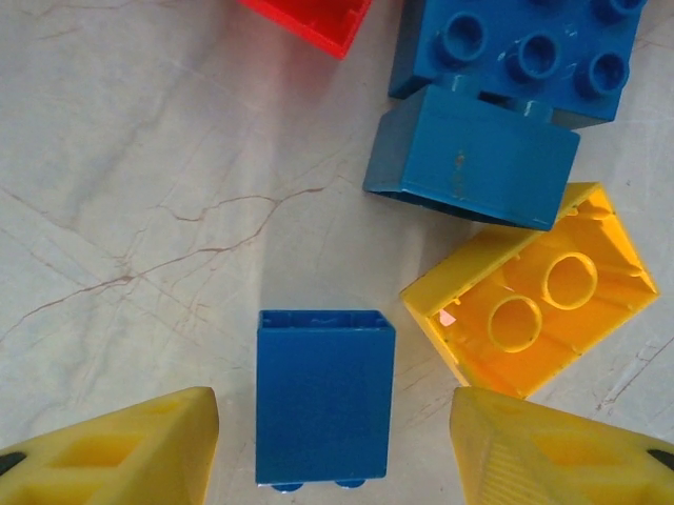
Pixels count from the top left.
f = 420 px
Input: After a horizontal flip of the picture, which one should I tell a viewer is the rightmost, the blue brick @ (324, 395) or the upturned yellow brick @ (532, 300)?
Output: The blue brick.
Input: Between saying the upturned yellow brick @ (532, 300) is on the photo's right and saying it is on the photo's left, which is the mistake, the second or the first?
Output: The second.
